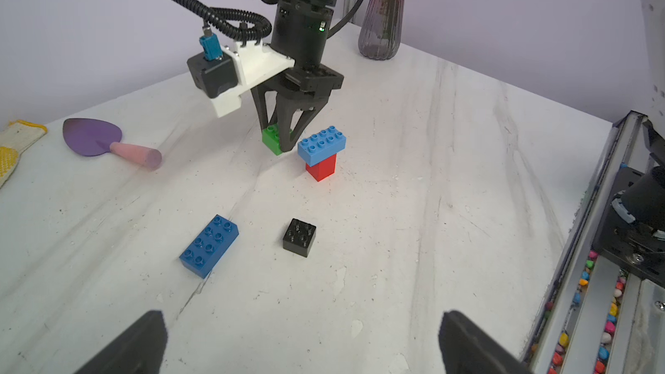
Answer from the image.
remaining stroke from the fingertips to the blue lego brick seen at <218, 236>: 200 mm
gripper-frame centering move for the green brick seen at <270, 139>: left: 49 mm and down: 43 mm
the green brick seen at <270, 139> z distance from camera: 357 mm
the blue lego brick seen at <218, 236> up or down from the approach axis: down
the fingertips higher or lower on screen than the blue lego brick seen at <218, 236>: lower
